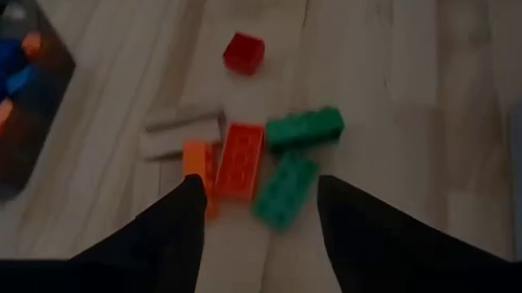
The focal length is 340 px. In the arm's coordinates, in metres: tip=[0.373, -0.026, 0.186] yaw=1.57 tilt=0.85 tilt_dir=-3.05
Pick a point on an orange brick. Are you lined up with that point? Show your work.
Orange brick: at (242, 151)
Where the gripper would land, going straight down: (271, 268)
Offset right in the picture ≈ -0.020 m
Offset up in the picture ≈ 0.092 m
Picture right, in the arm's axes = (cos(yaw), sin(yaw)) = (cos(1.57), sin(1.57)) = (0.001, 1.000)
Picture up, in the arm's axes = (-sin(yaw), cos(yaw)) = (-1.000, 0.001)
Move = offset right · picture right + offset up · picture up = -0.020 · (0.001, 1.000) + 0.092 · (-1.000, 0.001) = (-0.092, -0.020) m
Goal = tip + move = (0.373, -0.026) + (-0.092, -0.020) = (0.281, -0.046) m
Distance to move = √((-0.092)² + (-0.020)²) = 0.094 m
Lined up (within 0.02 m)? 0.094 ≥ 0.02, so no
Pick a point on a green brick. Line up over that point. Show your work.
Green brick: at (281, 198)
Where the gripper would land, going straight down: (271, 268)
Offset right in the picture ≈ 0.010 m
Offset up in the picture ≈ 0.051 m
Picture right, in the arm's axes = (cos(yaw), sin(yaw)) = (cos(1.57), sin(1.57)) = (0.001, 1.000)
Picture up, in the arm's axes = (-sin(yaw), cos(yaw)) = (-1.000, 0.001)
Move = offset right · picture right + offset up · picture up = 0.010 · (0.001, 1.000) + 0.051 · (-1.000, 0.001) = (-0.051, 0.010) m
Goal = tip + move = (0.373, -0.026) + (-0.051, 0.010) = (0.322, -0.016) m
Distance to move = √((-0.051)² + 0.010²) = 0.052 m
Lined up before moving (within 0.02 m)? 0.052 ≥ 0.02, so no
